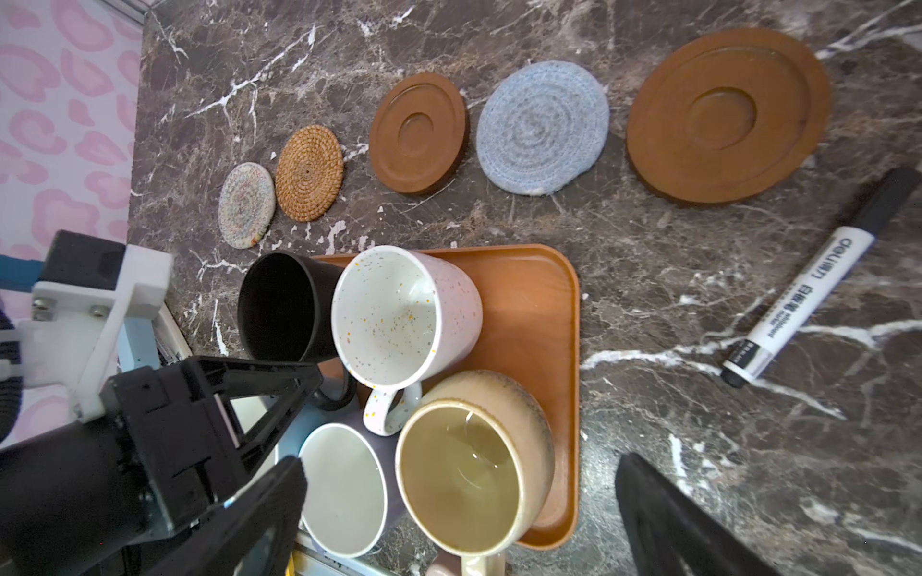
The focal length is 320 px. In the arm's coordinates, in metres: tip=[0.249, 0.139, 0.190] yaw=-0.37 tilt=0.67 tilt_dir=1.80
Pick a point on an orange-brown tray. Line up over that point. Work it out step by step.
Orange-brown tray: pixel (538, 308)
Where the gripper would land: (551, 373)
Gap right in the image ≈ -0.009 m
Gap up in the image ≈ 0.048 m
Image right, in the arm's axes = (cos(yaw), sin(yaw)) = (cos(-0.37), sin(-0.37)) = (0.932, -0.362)
Image up, in the arm's axes = (-sin(yaw), cos(yaw)) = (0.362, 0.932)
Move = gap right · image right + gap up · image up = -0.009 · (0.932, -0.362) + 0.048 · (0.362, 0.932) = (0.009, 0.048) m
New position = tip + move = (0.249, 0.139) + (0.009, 0.048) = (0.258, 0.187) m
Distance to move = √(0.009² + 0.048²) = 0.049 m
Lined up before moving (within 0.02 m)? 0.049 ≥ 0.02, so no
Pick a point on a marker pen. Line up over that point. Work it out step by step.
Marker pen: pixel (818, 284)
Where the gripper would land: (551, 373)
Gap right in the image ≈ 0.155 m
Gap up in the image ≈ 0.061 m
Image right, in the arm's axes = (cos(yaw), sin(yaw)) = (cos(-0.37), sin(-0.37)) = (0.932, -0.362)
Image up, in the arm's axes = (-sin(yaw), cos(yaw)) = (0.362, 0.932)
Move = gap right · image right + gap up · image up = 0.155 · (0.932, -0.362) + 0.061 · (0.362, 0.932) = (0.167, 0.001) m
New position = tip + move = (0.249, 0.139) + (0.167, 0.001) = (0.416, 0.140) m
Distance to move = √(0.167² + 0.001²) = 0.167 m
Lined up before moving (within 0.02 m)? 0.167 ≥ 0.02, so no
